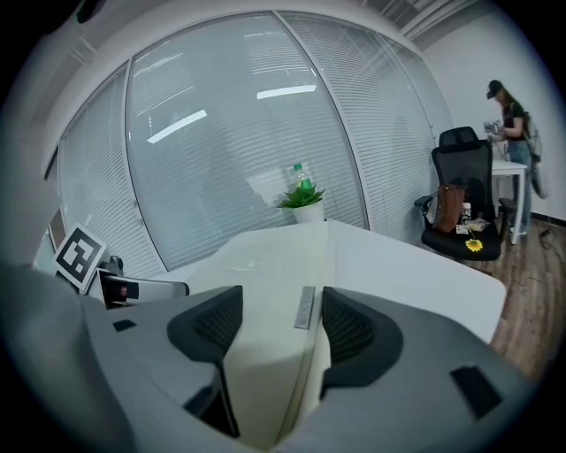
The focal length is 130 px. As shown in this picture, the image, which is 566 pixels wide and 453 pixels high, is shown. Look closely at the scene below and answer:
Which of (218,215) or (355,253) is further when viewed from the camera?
(218,215)

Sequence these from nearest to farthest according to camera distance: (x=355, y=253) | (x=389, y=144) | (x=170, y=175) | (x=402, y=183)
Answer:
(x=355, y=253) → (x=170, y=175) → (x=389, y=144) → (x=402, y=183)

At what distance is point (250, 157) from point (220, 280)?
20.25 inches

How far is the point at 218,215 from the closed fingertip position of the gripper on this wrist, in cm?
51.4

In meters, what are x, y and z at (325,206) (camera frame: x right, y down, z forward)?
(0.199, -0.080, 0.614)

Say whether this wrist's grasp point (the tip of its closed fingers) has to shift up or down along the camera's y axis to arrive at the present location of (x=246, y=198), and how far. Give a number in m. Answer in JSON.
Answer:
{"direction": "up", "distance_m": 0.158}

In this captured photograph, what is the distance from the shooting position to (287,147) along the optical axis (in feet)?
1.75

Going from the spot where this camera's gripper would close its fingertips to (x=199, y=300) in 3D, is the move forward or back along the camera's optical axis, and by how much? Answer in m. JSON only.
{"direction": "back", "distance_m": 0.043}

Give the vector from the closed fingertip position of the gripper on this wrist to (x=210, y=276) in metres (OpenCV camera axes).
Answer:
(-0.086, 0.014, 0.043)

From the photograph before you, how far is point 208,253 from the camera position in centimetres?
55.1

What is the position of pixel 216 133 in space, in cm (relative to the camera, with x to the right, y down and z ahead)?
(-28.7, -38.2, 46.4)

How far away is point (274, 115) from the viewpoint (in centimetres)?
49.2

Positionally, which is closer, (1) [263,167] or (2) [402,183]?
(1) [263,167]

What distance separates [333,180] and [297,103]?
41.0 centimetres

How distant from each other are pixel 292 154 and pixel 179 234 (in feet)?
2.03

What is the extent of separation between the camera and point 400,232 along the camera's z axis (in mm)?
746

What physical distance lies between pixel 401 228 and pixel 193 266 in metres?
1.22

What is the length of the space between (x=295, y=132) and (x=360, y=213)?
0.52 meters

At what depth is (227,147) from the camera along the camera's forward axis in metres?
0.49

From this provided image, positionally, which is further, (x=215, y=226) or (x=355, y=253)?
(x=215, y=226)

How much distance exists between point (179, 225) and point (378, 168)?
1.03 meters

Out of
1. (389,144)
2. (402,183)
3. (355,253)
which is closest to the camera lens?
(355,253)

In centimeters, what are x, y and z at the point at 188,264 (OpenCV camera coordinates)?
(-41.7, 18.3, 49.6)

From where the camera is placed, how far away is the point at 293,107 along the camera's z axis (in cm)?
49.4

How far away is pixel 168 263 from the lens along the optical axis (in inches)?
20.22

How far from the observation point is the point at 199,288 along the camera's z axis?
13.6 centimetres

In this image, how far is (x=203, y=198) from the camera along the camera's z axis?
50.7 centimetres
